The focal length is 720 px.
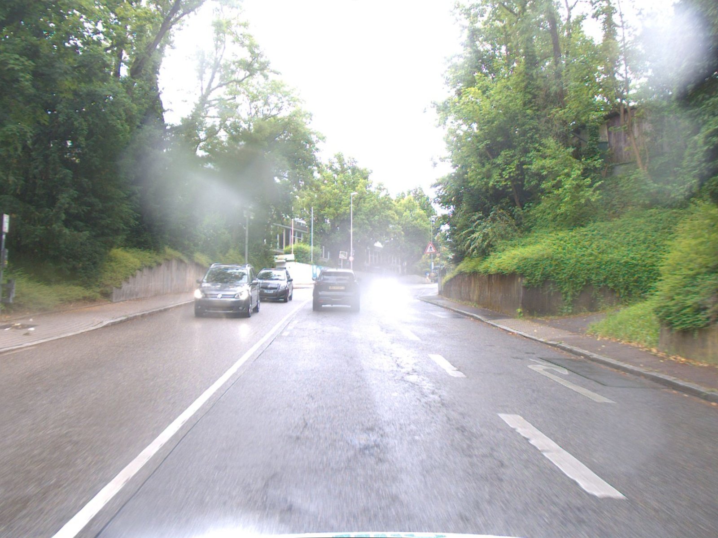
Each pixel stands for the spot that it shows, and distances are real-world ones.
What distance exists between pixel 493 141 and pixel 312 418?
2694cm

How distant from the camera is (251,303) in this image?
2329 centimetres

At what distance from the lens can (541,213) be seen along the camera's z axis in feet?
97.3

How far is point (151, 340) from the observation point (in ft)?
48.9

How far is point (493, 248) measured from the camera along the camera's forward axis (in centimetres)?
3031

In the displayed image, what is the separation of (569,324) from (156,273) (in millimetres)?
19737

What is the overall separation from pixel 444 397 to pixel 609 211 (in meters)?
20.3

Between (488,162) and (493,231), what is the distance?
377cm

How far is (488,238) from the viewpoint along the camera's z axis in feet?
99.2

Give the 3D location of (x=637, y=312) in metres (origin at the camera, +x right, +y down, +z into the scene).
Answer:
(6.46, 0.96, 16.84)

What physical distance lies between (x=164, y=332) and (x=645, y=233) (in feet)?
51.0

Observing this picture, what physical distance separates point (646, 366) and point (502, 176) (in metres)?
19.0

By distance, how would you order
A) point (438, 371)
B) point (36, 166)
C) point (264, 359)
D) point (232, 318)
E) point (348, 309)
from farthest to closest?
point (348, 309), point (36, 166), point (232, 318), point (264, 359), point (438, 371)

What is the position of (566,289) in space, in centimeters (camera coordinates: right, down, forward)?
(686, 66, 2396)

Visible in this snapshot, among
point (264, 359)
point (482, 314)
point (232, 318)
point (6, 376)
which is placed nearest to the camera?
point (6, 376)

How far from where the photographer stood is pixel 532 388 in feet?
31.5

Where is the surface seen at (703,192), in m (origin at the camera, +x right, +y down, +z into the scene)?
(6.05, -1.29, 12.77)

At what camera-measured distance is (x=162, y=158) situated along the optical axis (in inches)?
1196

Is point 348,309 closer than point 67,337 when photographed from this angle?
No

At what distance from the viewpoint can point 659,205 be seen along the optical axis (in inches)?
967

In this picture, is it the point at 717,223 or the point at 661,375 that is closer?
the point at 661,375

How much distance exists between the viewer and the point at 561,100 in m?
29.0

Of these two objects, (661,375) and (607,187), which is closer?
(661,375)
